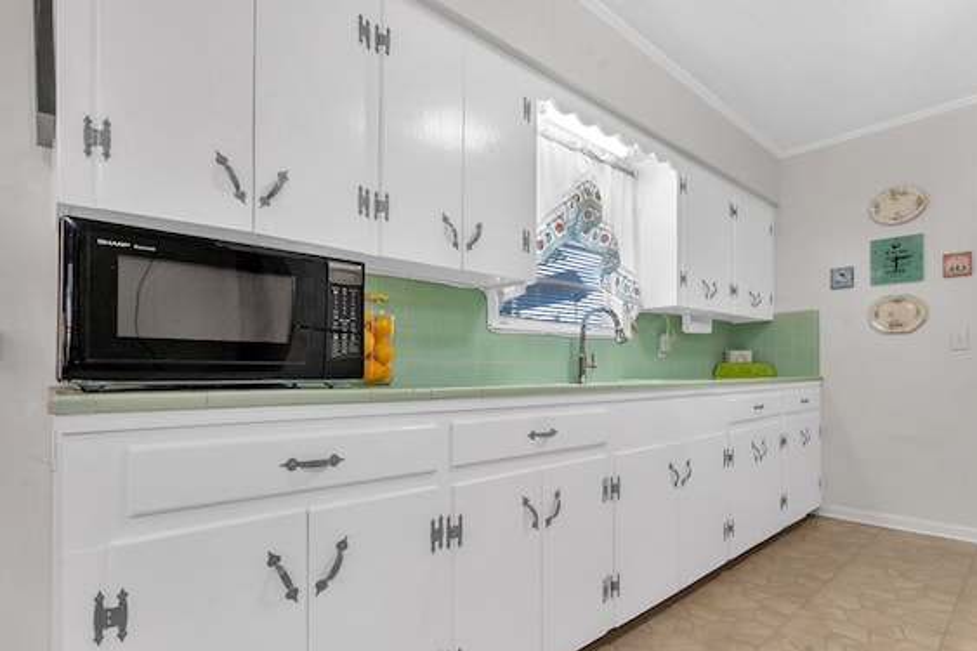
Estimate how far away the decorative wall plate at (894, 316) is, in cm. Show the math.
Edge pixels: (868, 314), (928, 314)
True span ≈ 36.6 cm
Span in the image = 928 - 868 = 60 px
Focal length ≈ 540 px
Depth = focal length × true span / span in the image = 540 × 36.6 / 60 = 329.4 cm
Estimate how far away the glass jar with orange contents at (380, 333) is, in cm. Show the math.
Edge pixels: (379, 293), (378, 384)
True span ≈ 26.9 cm
Span in the image = √((379 - 378)² + (384 - 293)²) = 91 px
Depth = focal length × true span / span in the image = 540 × 26.9 / 91 = 159.6 cm
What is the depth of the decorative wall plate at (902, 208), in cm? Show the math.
Edge pixels: (867, 209), (929, 201)
True span ≈ 38.1 cm
Span in the image = √((929 - 867)² + (209 - 201)²) = 63 px
Depth = focal length × true span / span in the image = 540 × 38.1 / 63 = 326.6 cm
